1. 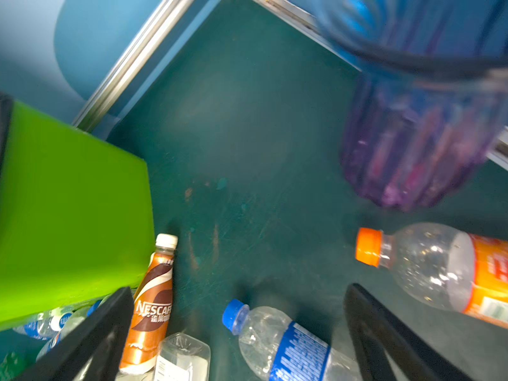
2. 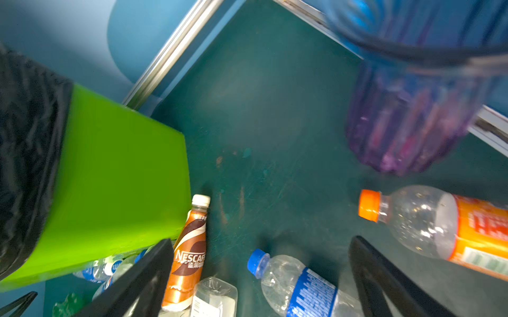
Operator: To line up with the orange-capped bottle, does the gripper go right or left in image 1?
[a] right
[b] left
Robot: [a] right
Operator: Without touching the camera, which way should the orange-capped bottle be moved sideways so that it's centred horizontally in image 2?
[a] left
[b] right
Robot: [a] left
